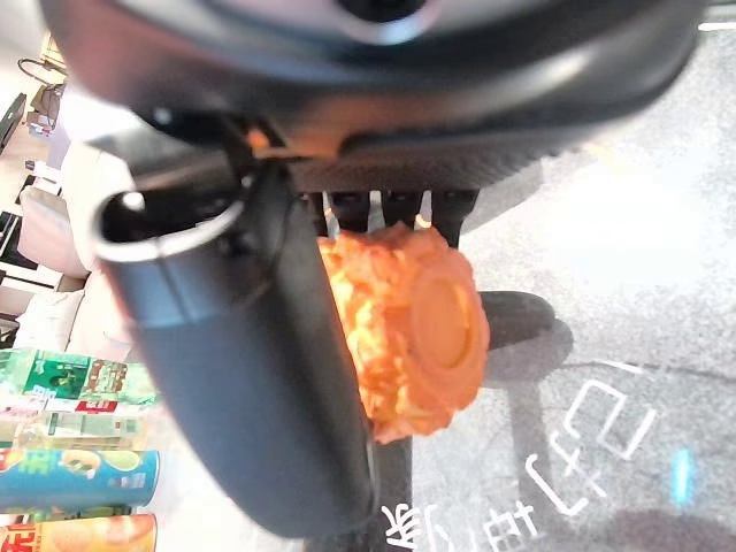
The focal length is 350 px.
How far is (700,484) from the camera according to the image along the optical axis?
11.9 centimetres

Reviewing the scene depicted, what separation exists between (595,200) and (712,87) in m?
0.063

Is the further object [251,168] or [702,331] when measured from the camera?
[702,331]

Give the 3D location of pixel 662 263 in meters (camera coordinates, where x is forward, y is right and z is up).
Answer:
(0.146, 0.125, 0.009)

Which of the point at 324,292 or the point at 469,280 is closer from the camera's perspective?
the point at 324,292

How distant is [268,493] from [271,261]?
52 millimetres

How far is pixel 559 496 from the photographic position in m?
0.151

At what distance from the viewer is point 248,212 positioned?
0.051 meters

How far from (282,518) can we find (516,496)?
13.4 cm

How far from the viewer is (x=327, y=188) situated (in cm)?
8.0

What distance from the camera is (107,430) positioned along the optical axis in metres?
0.416

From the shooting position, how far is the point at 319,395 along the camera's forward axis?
6.8 centimetres

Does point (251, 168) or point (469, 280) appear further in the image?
point (469, 280)

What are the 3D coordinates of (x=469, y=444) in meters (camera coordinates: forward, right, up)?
(0.188, 0.056, -0.086)

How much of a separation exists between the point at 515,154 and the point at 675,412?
133mm

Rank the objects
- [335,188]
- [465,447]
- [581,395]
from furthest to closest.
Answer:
[465,447], [581,395], [335,188]

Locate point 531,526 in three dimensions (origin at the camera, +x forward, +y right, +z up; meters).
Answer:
(0.156, 0.075, -0.108)

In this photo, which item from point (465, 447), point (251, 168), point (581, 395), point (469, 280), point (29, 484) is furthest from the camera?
point (29, 484)

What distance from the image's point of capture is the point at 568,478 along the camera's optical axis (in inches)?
5.93

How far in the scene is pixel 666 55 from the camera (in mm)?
47

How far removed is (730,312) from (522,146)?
13.1 centimetres

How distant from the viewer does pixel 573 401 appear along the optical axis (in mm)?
158

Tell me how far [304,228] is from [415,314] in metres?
0.059
